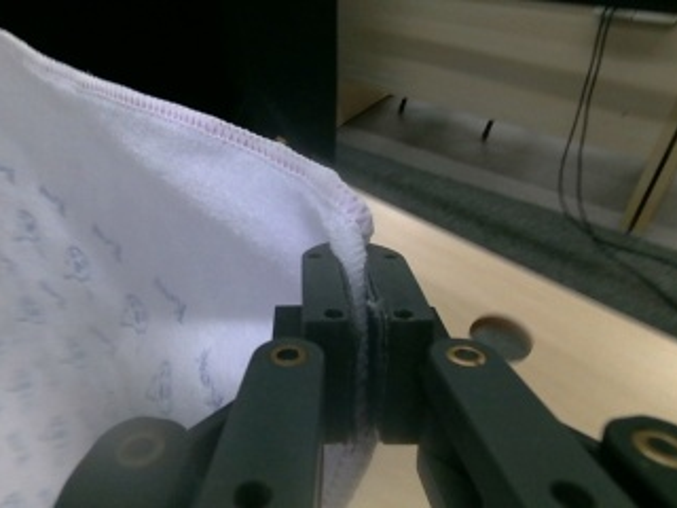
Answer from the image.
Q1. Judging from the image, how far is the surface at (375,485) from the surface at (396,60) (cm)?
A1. Around 156.2 cm.

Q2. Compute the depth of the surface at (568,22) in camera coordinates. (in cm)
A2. Depth: 121.3 cm.

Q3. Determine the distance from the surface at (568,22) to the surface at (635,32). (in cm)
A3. That's roughly 15.7 cm.

